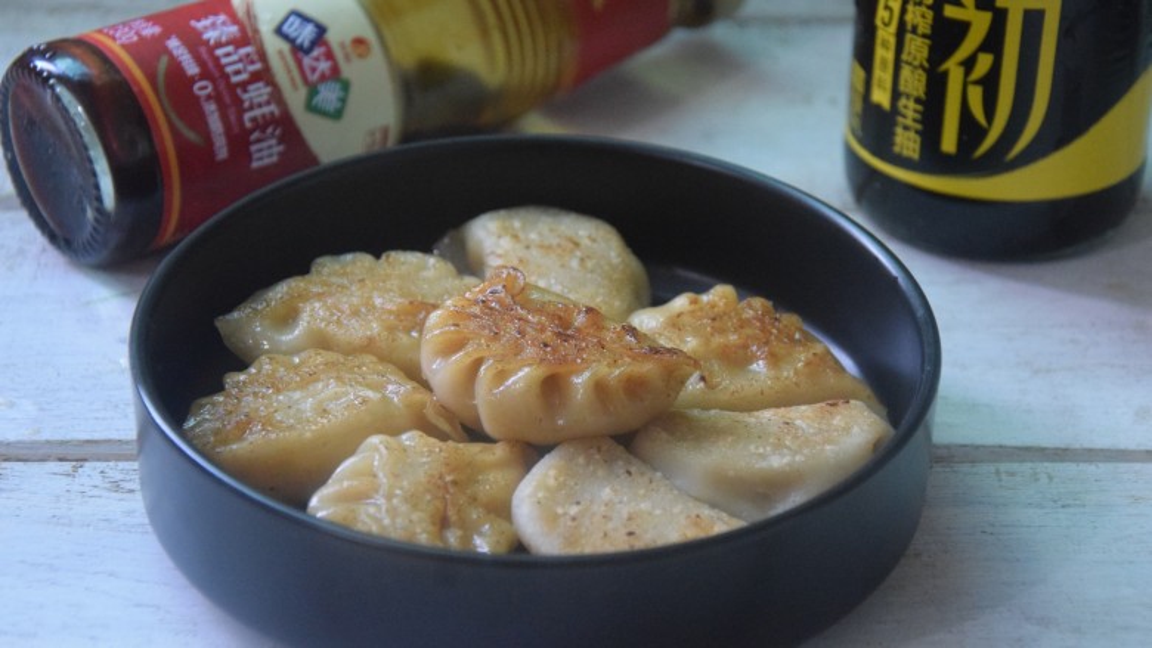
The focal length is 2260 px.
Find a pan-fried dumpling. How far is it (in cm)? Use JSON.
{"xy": [309, 418], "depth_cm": 59.2}
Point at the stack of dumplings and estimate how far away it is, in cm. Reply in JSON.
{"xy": [528, 394], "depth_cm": 57.6}
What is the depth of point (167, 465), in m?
0.553
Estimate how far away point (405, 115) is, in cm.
76.5
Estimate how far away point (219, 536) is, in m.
0.546
